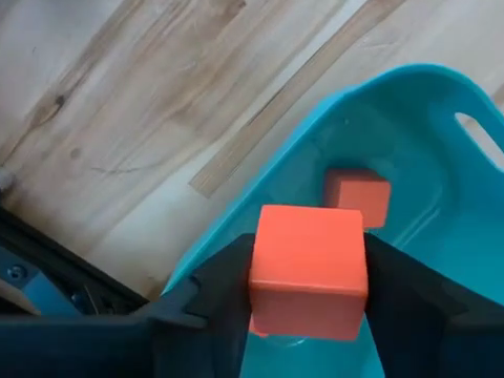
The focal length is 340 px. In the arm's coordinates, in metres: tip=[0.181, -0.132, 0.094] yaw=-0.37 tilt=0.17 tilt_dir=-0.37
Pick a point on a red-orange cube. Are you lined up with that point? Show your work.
Red-orange cube: pixel (308, 266)
Where the gripper would land: (309, 251)
Error right in the image ≈ -0.005 m
Error up in the image ≈ 0.007 m, ignoring height (the point only appears below the landing spot because of the viewpoint)
Image right, in the arm's axes = (cos(yaw), sin(yaw)) = (cos(-0.37), sin(-0.37)) = (0.932, -0.362)
Image up, in the arm's axes = (-sin(yaw), cos(yaw)) = (0.362, 0.932)
Move = error right × image right + error up × image up = -0.005 × (0.932, -0.362) + 0.007 × (0.362, 0.932) = (-0.002, 0.008) m
New position = tip + move = (0.181, -0.132) + (-0.002, 0.008) = (0.179, -0.124) m
Distance to move = √((-0.002)² + 0.008²) = 0.008 m
Lined up (within 0.02 m)? 0.008 < 0.02, so yes
